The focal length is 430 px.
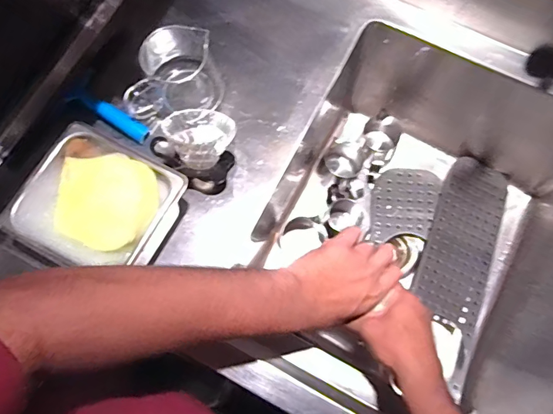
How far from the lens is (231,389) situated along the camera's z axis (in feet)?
4.015

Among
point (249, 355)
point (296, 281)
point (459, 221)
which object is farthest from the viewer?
point (459, 221)

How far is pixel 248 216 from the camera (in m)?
0.613

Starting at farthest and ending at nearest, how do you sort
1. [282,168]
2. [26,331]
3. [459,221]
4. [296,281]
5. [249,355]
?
[459,221], [282,168], [249,355], [296,281], [26,331]

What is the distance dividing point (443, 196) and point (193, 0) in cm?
58.8

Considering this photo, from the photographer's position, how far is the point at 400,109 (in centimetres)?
89.8

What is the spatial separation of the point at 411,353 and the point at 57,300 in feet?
1.047

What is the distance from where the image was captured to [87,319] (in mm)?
294

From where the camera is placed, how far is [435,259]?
818 mm

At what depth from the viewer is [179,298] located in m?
0.343

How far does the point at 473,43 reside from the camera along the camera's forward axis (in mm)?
686

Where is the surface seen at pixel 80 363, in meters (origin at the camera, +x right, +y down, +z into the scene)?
(-0.134, 0.107, 0.296)

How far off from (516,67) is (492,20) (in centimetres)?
8.1

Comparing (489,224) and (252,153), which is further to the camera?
(489,224)

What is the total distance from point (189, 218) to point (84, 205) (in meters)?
0.140

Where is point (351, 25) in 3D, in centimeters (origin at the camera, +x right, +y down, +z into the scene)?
(12.0, -28.9, 68.7)

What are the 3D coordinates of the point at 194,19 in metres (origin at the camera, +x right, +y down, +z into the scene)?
(-0.130, -0.298, 0.685)

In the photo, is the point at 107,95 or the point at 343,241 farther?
the point at 107,95

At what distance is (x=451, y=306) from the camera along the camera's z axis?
786mm

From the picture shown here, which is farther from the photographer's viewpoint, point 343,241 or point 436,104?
point 436,104

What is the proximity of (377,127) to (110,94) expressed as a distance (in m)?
0.498

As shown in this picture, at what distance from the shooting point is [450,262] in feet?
2.685

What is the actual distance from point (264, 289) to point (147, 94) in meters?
0.380
